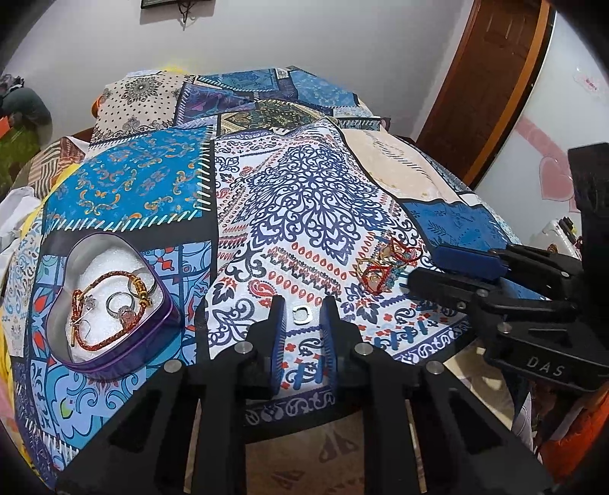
Q1. I'd like the distance from the camera to pixel [410, 66]. In meters, please. Roughly is fine.
A1. 1.32 meters.

Q2. I'd like the distance from the camera to pixel [124, 307]. In meters, please. Roughly is fine.
A2. 0.11 meters.

Q3. I'd like the distance from the camera to pixel [230, 120]. In meters, please. Roughly is fine.
A3. 0.36 meters.

Q4. I'd like the distance from the camera to pixel [345, 256]. In meters, please. Roughly is fine.
A4. 0.15 meters.

